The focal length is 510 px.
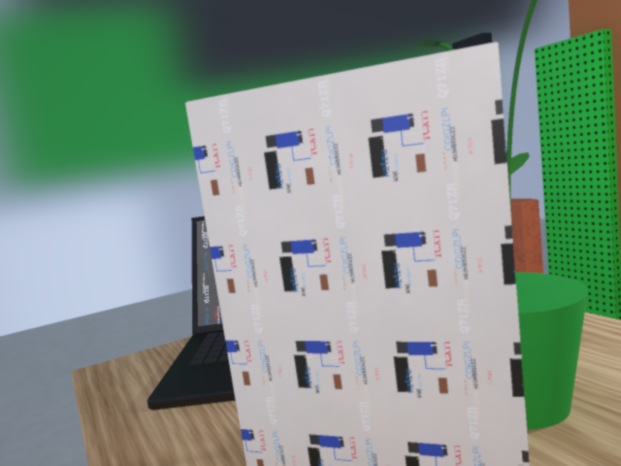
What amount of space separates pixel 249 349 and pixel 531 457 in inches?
9.24

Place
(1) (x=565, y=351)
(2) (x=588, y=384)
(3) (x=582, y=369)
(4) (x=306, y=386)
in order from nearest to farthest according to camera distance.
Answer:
(4) (x=306, y=386)
(1) (x=565, y=351)
(2) (x=588, y=384)
(3) (x=582, y=369)

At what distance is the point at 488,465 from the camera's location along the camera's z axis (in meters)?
0.311

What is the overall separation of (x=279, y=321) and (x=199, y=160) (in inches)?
4.74

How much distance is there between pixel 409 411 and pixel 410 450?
0.092 feet

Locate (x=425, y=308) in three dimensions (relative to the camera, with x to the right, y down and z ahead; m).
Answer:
(0.069, 0.045, 0.306)

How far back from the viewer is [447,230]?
0.959ft

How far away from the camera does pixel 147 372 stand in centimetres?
66.8

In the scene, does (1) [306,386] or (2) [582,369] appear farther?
(2) [582,369]

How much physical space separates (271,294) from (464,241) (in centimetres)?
13.0

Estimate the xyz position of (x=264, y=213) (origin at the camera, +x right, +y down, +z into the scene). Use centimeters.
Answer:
(-3.0, -1.3, 33.0)

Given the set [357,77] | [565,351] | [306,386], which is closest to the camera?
[357,77]

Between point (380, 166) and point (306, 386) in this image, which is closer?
point (380, 166)

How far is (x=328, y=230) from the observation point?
0.318 metres

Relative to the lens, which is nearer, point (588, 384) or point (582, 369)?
point (588, 384)

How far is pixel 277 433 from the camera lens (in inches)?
14.18

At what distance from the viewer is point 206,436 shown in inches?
19.25

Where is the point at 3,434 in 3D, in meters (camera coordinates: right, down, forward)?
(-1.368, 0.897, 2.268)

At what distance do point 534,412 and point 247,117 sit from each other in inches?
13.07

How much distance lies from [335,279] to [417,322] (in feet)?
0.187

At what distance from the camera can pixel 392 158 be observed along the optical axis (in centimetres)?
29.5

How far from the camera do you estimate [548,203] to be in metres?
1.736

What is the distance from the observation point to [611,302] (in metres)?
1.605
